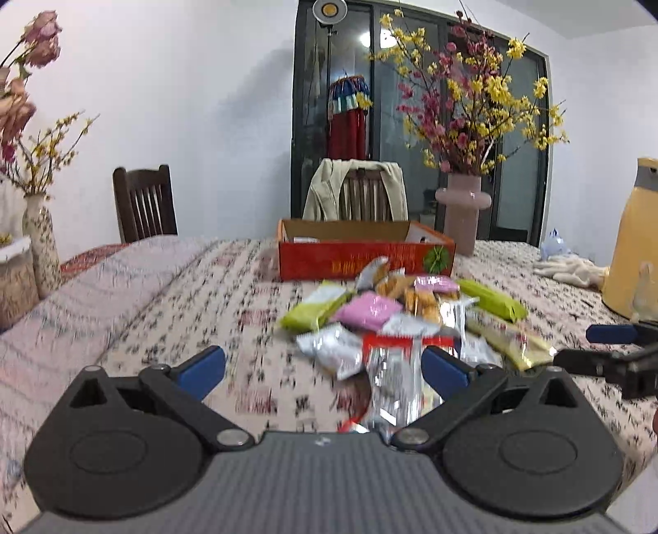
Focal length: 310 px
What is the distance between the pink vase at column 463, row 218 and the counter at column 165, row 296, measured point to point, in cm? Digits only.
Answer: 65.5
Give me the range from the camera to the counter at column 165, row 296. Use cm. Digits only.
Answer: 43.1
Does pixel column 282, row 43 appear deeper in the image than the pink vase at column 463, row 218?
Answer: yes
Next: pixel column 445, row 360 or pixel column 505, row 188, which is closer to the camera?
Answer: pixel column 445, row 360
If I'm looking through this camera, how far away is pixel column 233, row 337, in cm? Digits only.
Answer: 33.8
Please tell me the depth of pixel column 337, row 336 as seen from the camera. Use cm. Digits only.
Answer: 31.8
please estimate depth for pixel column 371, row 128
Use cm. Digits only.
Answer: 195.9
